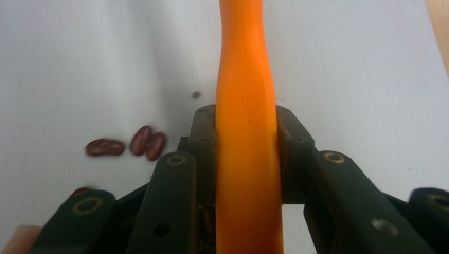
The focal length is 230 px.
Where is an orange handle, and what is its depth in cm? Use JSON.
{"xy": [248, 182], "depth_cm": 7.3}
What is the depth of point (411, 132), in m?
0.204
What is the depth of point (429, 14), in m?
0.257
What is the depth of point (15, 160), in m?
0.102
